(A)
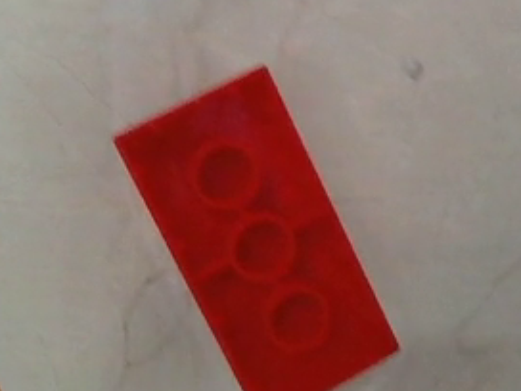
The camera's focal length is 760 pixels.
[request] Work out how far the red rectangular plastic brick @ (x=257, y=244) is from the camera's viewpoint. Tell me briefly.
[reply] The distance between the lens and the red rectangular plastic brick @ (x=257, y=244) is 14.3 centimetres.
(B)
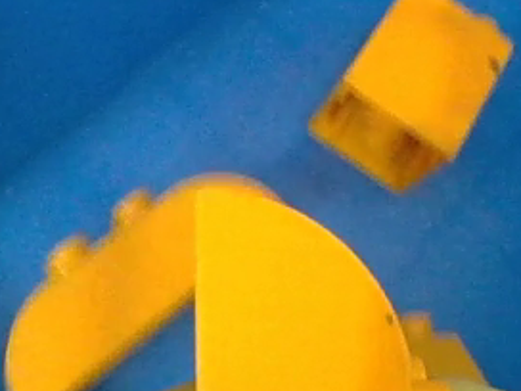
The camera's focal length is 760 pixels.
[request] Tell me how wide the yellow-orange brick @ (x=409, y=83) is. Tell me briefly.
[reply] Width-wise, the yellow-orange brick @ (x=409, y=83) comes in at 3.2 centimetres.
